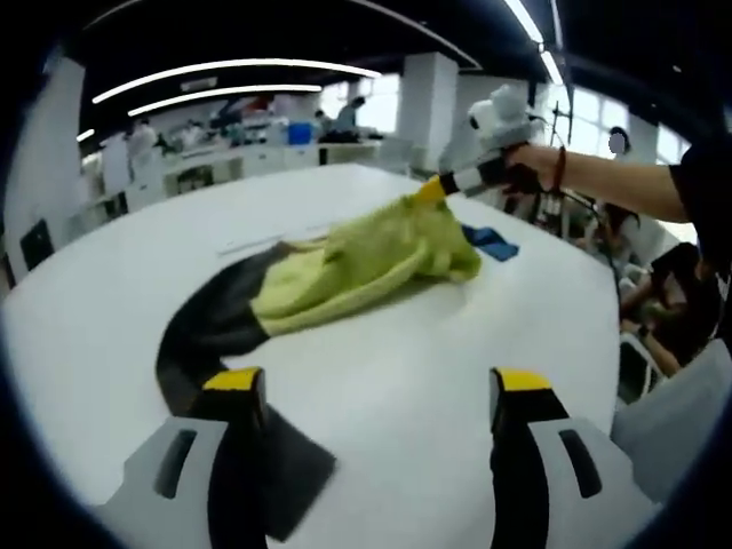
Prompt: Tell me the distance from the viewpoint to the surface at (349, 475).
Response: Around 12.3 centimeters

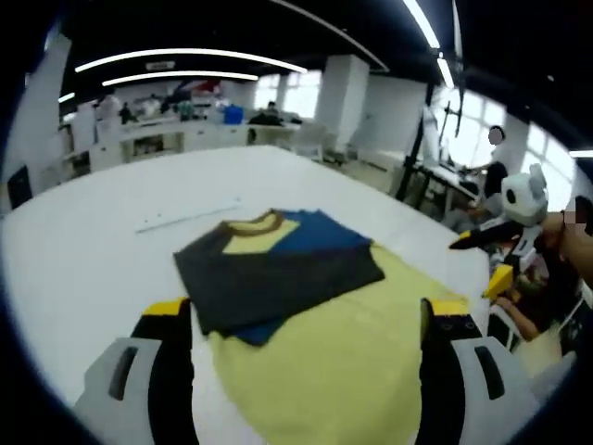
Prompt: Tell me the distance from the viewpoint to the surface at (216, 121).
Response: Around 234.5 centimeters

